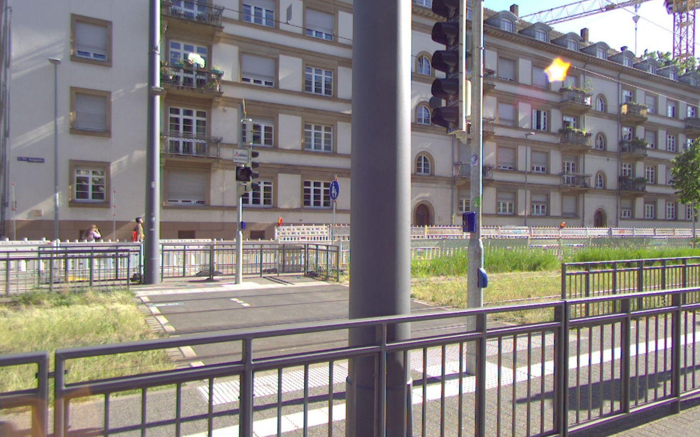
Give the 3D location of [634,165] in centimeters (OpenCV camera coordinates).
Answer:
(2599, -467, 4236)

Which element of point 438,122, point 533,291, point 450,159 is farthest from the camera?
point 450,159

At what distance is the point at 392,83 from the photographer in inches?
99.1

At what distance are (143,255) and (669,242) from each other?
86.1ft

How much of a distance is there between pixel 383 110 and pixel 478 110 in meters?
2.47

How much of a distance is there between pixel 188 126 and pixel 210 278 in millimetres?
14216

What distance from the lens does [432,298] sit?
954 centimetres

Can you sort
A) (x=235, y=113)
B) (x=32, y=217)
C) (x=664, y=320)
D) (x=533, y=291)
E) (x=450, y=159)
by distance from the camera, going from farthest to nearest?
(x=450, y=159), (x=235, y=113), (x=32, y=217), (x=533, y=291), (x=664, y=320)

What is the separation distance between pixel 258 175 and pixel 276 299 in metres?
17.2

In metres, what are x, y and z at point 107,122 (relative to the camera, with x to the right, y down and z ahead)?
(-11.24, -4.30, 22.04)

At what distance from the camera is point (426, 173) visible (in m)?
30.8

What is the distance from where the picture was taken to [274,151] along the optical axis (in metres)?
25.9

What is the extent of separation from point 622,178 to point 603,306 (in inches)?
1562

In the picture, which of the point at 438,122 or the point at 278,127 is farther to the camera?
the point at 278,127

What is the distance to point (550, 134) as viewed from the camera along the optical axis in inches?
1450

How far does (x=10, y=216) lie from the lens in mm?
19928

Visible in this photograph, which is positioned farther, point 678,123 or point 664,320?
point 678,123

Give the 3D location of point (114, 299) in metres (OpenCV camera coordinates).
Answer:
(-4.49, 1.49, 9.03)

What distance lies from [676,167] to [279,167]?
69.9ft

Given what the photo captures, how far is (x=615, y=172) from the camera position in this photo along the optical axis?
1606 inches

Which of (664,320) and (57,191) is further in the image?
(57,191)

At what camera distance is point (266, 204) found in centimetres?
2559

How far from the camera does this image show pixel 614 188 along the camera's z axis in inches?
1606
